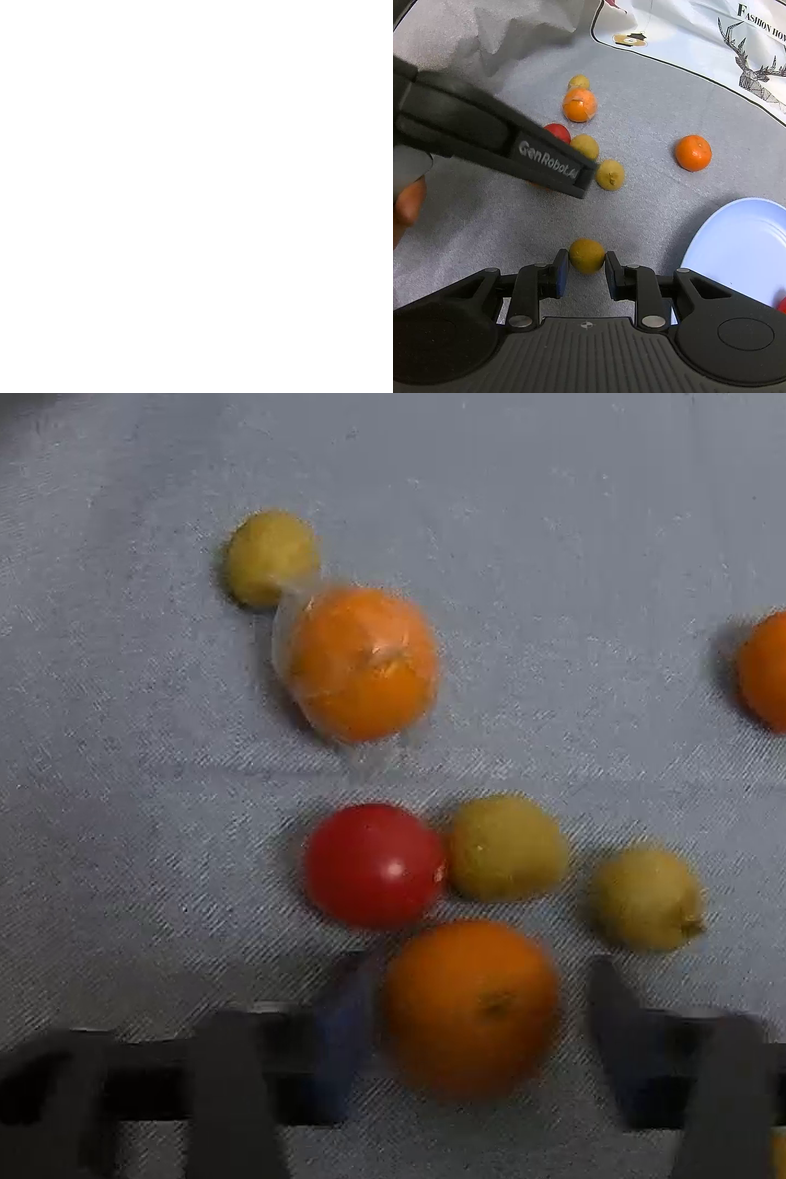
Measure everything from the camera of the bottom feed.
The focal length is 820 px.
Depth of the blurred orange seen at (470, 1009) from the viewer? 14.2 cm.
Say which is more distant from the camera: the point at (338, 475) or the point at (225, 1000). The point at (338, 475).
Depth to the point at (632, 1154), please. 17.7 cm.
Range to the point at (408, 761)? 21.5 cm.
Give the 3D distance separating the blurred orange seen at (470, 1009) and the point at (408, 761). 8.8 cm.
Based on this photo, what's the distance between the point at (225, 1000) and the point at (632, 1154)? 10.4 cm.
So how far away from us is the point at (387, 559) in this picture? 24.3 cm.
